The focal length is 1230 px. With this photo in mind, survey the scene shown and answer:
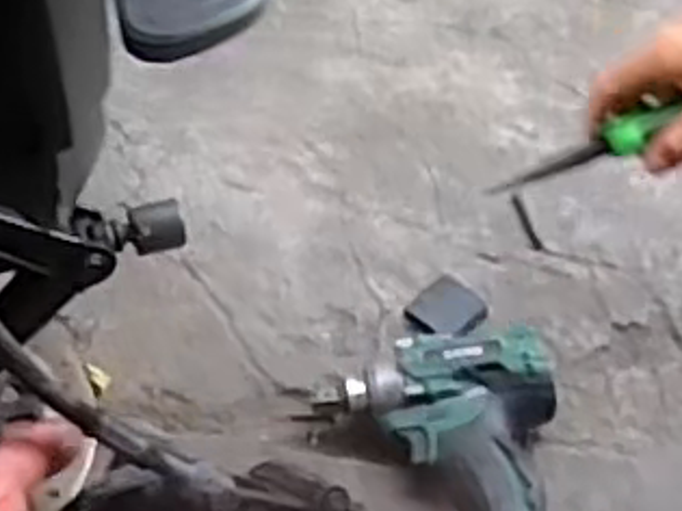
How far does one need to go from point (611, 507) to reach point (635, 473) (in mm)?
31

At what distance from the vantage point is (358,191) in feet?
3.032

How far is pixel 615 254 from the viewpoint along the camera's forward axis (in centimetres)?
90.0

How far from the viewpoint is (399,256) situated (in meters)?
0.882

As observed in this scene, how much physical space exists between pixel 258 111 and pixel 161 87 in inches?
3.23

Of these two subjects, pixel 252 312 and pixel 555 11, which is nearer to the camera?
pixel 252 312

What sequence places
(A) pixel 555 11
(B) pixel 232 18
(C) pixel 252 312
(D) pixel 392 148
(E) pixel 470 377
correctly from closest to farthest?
1. (B) pixel 232 18
2. (E) pixel 470 377
3. (C) pixel 252 312
4. (D) pixel 392 148
5. (A) pixel 555 11

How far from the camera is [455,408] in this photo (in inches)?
29.67

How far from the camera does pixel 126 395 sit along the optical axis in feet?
2.633

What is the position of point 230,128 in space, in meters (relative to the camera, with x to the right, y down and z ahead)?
(-0.087, -0.099, 0.959)

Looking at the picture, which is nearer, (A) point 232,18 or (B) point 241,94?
(A) point 232,18

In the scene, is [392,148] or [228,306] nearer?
[228,306]

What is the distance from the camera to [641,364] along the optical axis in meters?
0.843

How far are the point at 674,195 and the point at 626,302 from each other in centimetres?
10.2

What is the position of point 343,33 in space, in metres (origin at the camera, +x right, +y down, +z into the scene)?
(0.001, -0.188, 1.048)

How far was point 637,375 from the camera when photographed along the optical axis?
2.745ft

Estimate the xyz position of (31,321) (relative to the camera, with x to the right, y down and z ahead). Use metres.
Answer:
(-0.178, 0.038, 0.693)

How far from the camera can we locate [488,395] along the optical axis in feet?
2.478

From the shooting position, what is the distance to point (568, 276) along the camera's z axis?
2.914 ft

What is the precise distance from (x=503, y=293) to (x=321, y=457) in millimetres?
191

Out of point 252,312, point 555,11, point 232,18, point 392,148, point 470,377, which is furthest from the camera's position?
point 555,11

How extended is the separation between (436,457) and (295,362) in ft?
0.453

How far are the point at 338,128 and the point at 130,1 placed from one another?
1.570 ft
